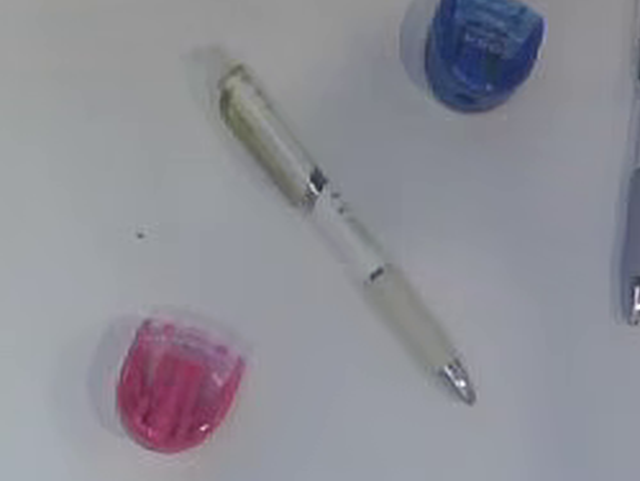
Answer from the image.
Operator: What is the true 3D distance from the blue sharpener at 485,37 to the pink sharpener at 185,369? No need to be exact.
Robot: 0.15 m.
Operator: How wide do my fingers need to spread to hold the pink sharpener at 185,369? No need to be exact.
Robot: 0.04 m.
